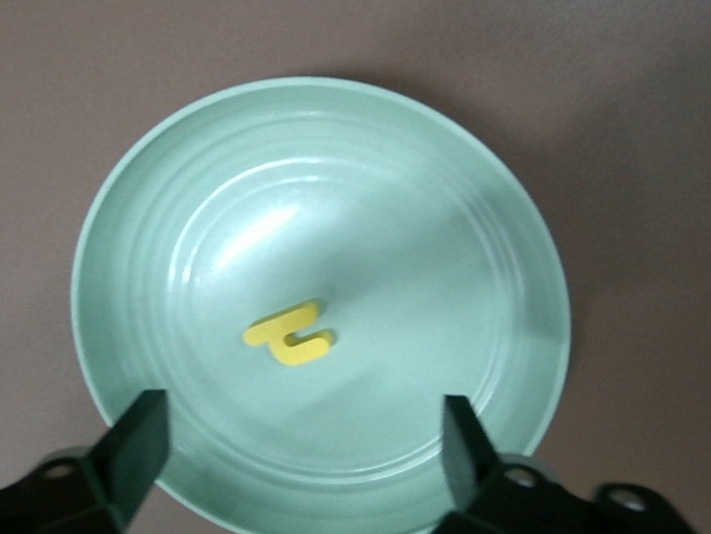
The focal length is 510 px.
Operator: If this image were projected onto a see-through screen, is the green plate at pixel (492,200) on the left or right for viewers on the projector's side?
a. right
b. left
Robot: a. right
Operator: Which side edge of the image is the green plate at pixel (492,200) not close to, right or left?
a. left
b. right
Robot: a. left
